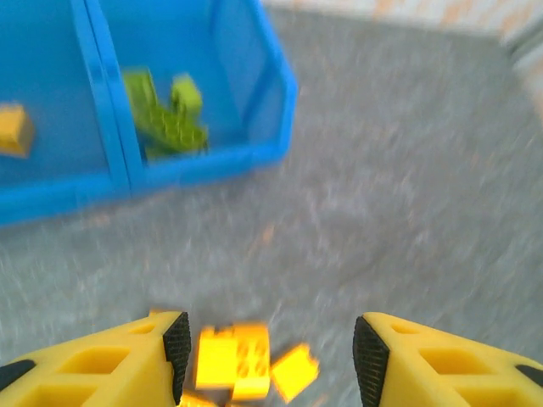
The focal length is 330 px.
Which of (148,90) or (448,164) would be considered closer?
(148,90)

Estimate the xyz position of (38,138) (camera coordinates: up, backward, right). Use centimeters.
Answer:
(6.3, -31.6, -21.9)

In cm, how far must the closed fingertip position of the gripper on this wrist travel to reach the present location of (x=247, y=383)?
22.6

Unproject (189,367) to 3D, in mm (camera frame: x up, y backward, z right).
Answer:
(-143, -291, -68)

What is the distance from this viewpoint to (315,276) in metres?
0.36

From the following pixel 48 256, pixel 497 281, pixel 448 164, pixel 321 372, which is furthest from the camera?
pixel 448 164

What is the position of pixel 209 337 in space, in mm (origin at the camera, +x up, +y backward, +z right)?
(-111, -278, -49)

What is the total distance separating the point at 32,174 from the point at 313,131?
307mm

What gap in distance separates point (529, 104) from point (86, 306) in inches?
29.81

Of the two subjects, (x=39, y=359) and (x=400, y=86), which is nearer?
(x=39, y=359)

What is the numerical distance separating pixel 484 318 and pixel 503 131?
325mm

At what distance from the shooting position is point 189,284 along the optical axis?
317 millimetres

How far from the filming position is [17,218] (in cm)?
26.8

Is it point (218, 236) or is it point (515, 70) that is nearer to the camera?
point (218, 236)

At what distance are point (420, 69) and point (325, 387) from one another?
0.49m

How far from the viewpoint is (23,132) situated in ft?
0.96

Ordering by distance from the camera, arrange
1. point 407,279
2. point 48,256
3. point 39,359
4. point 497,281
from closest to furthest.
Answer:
point 39,359 < point 48,256 < point 407,279 < point 497,281

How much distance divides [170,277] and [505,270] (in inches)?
17.08

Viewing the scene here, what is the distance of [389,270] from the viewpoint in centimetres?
39.0

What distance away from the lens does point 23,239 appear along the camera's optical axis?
0.939 feet

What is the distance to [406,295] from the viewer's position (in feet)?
1.27

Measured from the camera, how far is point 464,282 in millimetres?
419

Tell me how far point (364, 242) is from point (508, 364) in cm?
33.7

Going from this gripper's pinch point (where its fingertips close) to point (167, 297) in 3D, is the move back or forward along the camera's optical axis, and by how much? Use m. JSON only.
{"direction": "forward", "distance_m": 0.213}

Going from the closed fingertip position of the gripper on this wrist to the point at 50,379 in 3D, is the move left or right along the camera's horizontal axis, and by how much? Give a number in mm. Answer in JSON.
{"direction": "left", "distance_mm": 39}

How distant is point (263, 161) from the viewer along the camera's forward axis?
13.40 inches

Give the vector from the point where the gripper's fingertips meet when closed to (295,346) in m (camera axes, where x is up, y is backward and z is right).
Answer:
(-0.105, -0.234, 0.027)
